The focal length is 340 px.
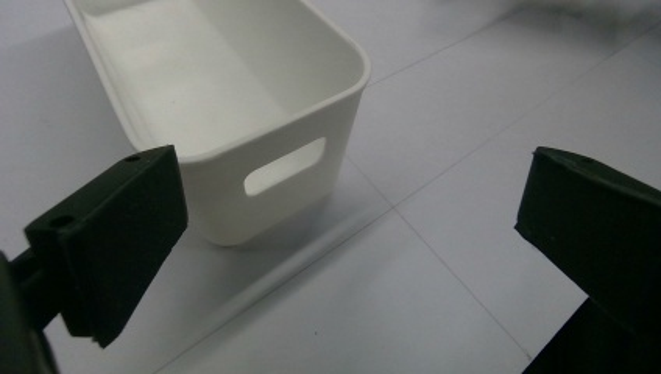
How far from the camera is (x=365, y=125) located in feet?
0.815

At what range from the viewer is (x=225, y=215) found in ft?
0.504

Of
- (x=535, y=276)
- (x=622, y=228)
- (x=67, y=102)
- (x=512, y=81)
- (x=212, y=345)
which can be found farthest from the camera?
(x=512, y=81)

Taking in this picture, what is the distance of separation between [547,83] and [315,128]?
0.255 m

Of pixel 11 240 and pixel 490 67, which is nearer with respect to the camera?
pixel 11 240

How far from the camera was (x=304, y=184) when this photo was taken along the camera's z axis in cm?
17.5

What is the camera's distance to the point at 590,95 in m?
0.284

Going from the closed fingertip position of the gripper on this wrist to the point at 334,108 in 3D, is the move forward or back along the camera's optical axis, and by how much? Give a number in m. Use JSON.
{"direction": "forward", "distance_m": 0.024}

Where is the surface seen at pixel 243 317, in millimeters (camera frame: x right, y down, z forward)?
(-45, 67, 173)

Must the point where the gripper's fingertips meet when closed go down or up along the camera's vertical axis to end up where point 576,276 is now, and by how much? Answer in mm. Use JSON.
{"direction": "down", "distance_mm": 24}

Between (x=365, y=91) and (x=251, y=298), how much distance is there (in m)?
0.176

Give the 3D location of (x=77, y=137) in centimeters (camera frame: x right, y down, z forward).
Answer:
(-16.9, -3.3, 22.3)

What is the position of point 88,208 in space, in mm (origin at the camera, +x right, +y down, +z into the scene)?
(-43, 4, 60)

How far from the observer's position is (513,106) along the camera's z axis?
0.888 feet

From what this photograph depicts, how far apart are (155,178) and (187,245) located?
0.414 ft

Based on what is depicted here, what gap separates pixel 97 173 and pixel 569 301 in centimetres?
29.2

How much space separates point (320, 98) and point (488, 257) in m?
0.136

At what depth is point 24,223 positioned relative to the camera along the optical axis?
0.190 metres

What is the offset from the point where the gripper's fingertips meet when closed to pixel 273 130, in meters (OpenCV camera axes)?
(-0.025, -0.015, 0.011)

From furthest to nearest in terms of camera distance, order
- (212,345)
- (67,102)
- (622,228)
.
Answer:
(67,102)
(212,345)
(622,228)

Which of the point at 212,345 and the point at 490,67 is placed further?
the point at 490,67

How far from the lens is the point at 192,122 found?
9.27 inches

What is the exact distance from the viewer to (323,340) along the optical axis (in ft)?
0.559

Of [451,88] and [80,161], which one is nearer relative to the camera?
[80,161]

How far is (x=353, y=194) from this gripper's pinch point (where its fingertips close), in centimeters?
11.0

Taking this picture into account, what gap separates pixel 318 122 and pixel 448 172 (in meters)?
0.131

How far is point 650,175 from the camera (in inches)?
9.62
